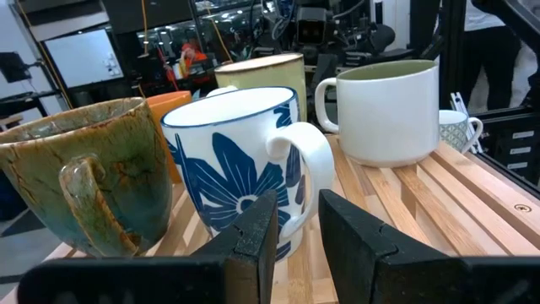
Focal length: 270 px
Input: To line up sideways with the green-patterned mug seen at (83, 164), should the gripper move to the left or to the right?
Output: left
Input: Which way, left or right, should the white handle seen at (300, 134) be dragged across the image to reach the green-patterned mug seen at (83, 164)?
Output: left
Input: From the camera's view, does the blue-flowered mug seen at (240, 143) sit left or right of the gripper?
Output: left
